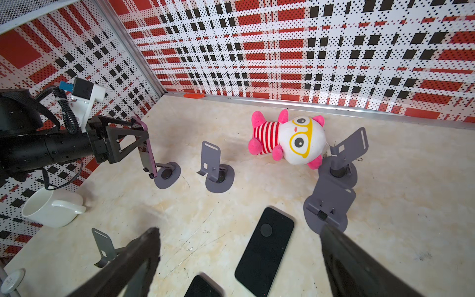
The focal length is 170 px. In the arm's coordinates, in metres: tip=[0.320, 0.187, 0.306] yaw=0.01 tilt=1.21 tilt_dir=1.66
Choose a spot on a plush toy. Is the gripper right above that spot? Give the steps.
Plush toy: at (294, 140)
Spot straight below the gripper: (274, 285)
Gap right in the image: about 0.088 m
Gap up in the image: about 0.242 m
Image right, in the arm's axes = (cos(yaw), sin(yaw)) = (cos(0.01), sin(0.01)) = (1.000, 0.010)
Image up, in the arm's axes = (-sin(yaw), cos(yaw)) = (-0.010, 1.000)
Move = gap right * image right + gap up * image up = 0.088 * (1.000, 0.010) + 0.242 * (-0.010, 1.000) = (0.086, 0.243) m
New position = tip + move = (0.320, 0.187) + (0.086, 0.243) = (0.406, 0.430) m
Length of the move = sqrt(0.086^2 + 0.243^2) = 0.258 m
Lined up (within 0.02 m)? 0.258 >= 0.02, so no
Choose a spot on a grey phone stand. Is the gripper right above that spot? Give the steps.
Grey phone stand: at (216, 178)
Spot straight below the gripper: (274, 285)
Gap right in the image: about -0.106 m
Gap up in the image: about 0.190 m
Image right, in the arm's axes = (cos(yaw), sin(yaw)) = (cos(0.01), sin(0.01)) = (1.000, 0.010)
Image up, in the arm's axes = (-sin(yaw), cos(yaw)) = (-0.010, 1.000)
Move = gap right * image right + gap up * image up = -0.106 * (1.000, 0.010) + 0.190 * (-0.010, 1.000) = (-0.108, 0.189) m
New position = tip + move = (0.320, 0.187) + (-0.108, 0.189) = (0.212, 0.376) m
Length of the move = sqrt((-0.108)^2 + 0.189^2) = 0.218 m
Lined up (within 0.02 m)? 0.218 >= 0.02, so no
